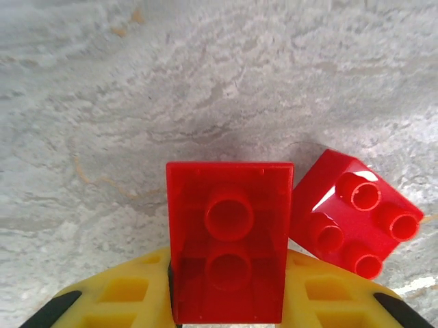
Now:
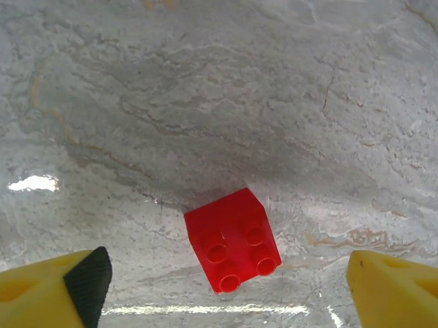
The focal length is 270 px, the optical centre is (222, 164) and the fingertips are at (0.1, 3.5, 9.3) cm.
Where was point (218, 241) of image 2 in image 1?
[324, 224]
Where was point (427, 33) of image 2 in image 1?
out of view
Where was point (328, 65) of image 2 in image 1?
out of view
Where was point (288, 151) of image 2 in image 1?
[352, 81]
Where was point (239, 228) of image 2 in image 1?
[341, 197]
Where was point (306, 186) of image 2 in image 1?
[402, 107]
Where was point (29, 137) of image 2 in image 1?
[97, 211]
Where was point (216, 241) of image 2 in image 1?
[321, 225]
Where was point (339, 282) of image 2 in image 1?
out of view
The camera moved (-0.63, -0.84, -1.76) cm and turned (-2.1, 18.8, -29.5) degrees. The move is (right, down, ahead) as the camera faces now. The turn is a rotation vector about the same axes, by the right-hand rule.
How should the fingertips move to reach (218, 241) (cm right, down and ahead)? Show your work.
Same point in image 1: (324, 224)
Lens distortion: small
Without the rotation = (324, 224) rotated by (2.1, -18.8, 29.5) degrees = (197, 230)
Parallax in x = 197 - 218 = -21 px
Pixels from centre = 197 - 222 = -25 px
Depth = (focal length * move right - pixels from centre * move ahead) / parallax = (270 * (-0.63) - (-25) * (-1.76)) / (-21) = (-170.1 - 44) / (-21) = -214.1 / (-21) = 10.2 cm
Right of the camera = (x - centre x) * depth / focal length = (218 - 222) * 10.2 / 270 = -0.2 cm
Down from the camera = (y - centre y) * depth / focal length = (241 - 164) * 10.2 / 270 = 2.9 cm
Offset = (right, down, depth) - fingertips = (-0.2, 2.9, 10.2) - (0.1, 3.5, 9.3) = (-0.3, -0.6, 0.9) cm
Between the fingers? maybe
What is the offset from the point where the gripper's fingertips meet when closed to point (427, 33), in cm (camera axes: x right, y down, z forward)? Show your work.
Same point in image 1: out of view, so can't triangulate
Depth by eye ~ 11.9 cm
Right of the camera ~ 9.2 cm
Down from the camera ~ -5.9 cm
Offset = (right, down, depth) - fingertips = (9.2, -5.9, 11.9) - (0.1, 3.5, 9.3) = (9.1, -9.4, 2.6) cm
Between the fingers? no
